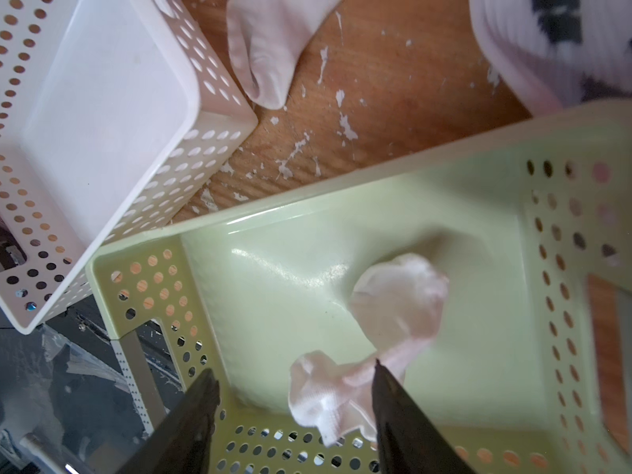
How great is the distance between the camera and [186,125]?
0.422 ft

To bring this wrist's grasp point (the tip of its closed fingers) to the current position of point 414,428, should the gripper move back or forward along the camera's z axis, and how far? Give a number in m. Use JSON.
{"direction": "back", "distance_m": 0.026}

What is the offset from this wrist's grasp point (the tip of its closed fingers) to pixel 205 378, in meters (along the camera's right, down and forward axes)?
(-0.029, -0.006, -0.011)

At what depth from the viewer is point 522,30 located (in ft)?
0.454

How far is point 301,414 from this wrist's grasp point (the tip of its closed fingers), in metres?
0.056

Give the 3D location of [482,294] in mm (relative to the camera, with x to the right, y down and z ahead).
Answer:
(111, 36, 188)

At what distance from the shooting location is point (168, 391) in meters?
0.321

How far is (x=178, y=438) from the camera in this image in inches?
2.51

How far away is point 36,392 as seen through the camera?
0.427 metres

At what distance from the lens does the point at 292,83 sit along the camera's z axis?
19.2cm

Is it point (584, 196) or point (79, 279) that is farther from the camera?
point (79, 279)

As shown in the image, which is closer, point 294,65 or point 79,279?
point 294,65

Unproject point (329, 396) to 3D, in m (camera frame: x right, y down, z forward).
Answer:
(0.006, 0.072, 0.132)

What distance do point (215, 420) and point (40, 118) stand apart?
35.7 centimetres

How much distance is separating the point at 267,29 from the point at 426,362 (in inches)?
9.72

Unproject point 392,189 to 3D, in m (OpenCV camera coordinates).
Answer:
(0.052, -0.031, 0.188)

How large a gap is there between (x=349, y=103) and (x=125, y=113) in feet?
0.691

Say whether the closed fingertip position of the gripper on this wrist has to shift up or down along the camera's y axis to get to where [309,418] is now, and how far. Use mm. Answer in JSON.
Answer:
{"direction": "down", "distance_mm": 38}

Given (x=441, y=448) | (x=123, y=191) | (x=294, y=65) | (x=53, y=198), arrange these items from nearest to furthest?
(x=441, y=448) < (x=294, y=65) < (x=123, y=191) < (x=53, y=198)

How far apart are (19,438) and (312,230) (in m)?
0.763

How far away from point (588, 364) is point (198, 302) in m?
0.281

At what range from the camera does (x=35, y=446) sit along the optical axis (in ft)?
1.530

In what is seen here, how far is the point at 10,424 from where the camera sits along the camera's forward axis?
0.494 meters

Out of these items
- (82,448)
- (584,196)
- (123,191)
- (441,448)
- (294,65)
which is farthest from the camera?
(82,448)

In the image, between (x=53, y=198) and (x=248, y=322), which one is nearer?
(x=248, y=322)

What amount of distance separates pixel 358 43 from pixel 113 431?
1.829 feet

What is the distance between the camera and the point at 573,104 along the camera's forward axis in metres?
0.139
